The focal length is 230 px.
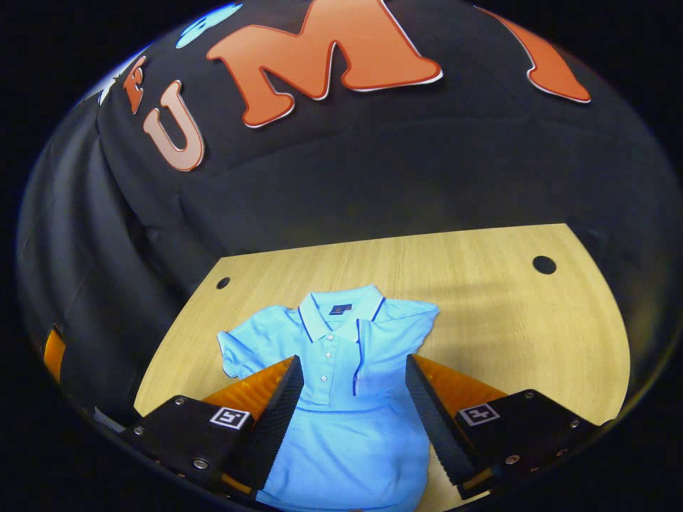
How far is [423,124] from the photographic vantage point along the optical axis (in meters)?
0.292

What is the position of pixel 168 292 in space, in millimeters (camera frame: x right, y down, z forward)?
(-654, 148, 668)

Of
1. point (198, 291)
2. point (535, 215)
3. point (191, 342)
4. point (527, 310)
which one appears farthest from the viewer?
point (198, 291)

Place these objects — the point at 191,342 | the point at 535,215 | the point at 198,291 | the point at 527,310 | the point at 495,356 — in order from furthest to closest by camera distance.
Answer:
the point at 198,291 > the point at 191,342 > the point at 535,215 > the point at 527,310 > the point at 495,356

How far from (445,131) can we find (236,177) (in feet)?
1.476

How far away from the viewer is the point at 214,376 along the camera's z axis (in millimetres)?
350

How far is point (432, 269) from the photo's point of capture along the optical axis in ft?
1.377

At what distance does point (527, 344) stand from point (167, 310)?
3.482ft

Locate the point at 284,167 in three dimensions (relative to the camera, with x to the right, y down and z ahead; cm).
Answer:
(-11.7, -20.5, 42.5)

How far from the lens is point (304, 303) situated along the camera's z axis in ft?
1.450

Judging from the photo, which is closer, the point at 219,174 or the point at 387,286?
the point at 387,286

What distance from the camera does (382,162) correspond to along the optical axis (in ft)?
1.230

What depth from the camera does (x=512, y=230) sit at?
41.5 centimetres

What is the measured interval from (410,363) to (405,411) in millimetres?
176

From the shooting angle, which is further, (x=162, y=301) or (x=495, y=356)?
(x=162, y=301)

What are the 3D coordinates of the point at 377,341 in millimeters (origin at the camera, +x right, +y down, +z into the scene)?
(55, 149, 325)

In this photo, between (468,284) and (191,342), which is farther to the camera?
(191,342)

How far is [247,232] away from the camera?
631 millimetres

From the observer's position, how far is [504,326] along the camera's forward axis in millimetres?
266

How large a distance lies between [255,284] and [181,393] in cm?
38.5

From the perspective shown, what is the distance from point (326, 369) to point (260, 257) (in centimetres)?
47.5

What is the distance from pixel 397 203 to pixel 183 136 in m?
0.555

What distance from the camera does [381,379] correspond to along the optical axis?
10.54 inches
